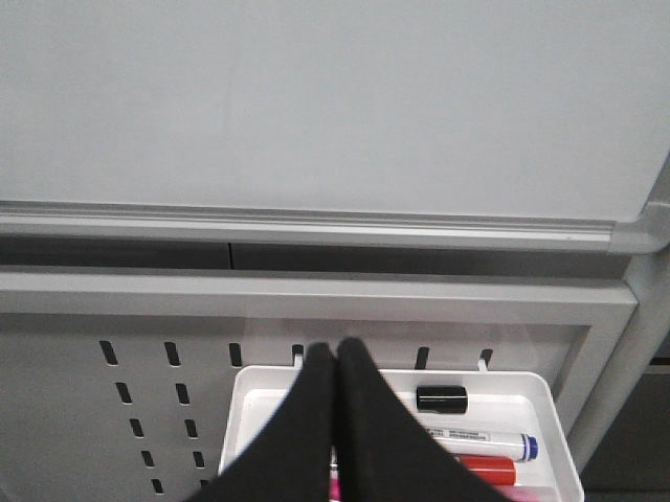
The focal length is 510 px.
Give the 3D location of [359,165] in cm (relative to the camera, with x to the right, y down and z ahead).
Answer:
(1.0, -3.6, 24.9)

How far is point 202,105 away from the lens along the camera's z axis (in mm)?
228

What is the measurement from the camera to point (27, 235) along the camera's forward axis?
266 millimetres

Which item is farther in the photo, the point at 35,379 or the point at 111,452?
the point at 111,452

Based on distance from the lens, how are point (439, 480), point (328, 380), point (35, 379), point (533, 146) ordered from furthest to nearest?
point (35, 379) > point (533, 146) > point (328, 380) > point (439, 480)

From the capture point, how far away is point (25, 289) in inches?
11.22

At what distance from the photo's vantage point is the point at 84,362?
35.1cm

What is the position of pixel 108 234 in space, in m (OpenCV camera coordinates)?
(-0.120, -0.003, 0.269)

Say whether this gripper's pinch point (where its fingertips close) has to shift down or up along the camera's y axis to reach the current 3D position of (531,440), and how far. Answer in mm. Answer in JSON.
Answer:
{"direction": "down", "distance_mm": 87}

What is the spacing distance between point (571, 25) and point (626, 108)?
50 mm

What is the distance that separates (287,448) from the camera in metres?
0.073

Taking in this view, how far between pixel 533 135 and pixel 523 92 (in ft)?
0.074

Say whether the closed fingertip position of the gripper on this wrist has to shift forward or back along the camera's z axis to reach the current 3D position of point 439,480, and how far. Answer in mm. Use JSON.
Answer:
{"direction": "back", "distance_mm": 53}

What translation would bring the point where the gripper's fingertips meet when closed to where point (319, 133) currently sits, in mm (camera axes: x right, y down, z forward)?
(-10, -81, 120)

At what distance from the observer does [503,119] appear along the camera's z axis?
0.773 feet

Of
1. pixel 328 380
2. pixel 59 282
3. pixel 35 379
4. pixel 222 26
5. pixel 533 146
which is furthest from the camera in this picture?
pixel 35 379

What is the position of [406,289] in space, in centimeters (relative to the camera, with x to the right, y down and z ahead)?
(3.9, 2.8, 29.6)

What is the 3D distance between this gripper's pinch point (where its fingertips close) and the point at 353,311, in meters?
0.182

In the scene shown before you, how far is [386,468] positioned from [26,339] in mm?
340

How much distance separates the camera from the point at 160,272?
298mm

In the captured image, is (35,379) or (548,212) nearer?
(548,212)

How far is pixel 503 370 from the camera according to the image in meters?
0.347

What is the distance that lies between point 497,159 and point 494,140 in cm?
1.0

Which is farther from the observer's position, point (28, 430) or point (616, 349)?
point (28, 430)

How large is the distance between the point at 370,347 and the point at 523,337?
3.92 inches

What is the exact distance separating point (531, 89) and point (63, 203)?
229mm

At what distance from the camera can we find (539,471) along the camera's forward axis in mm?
304
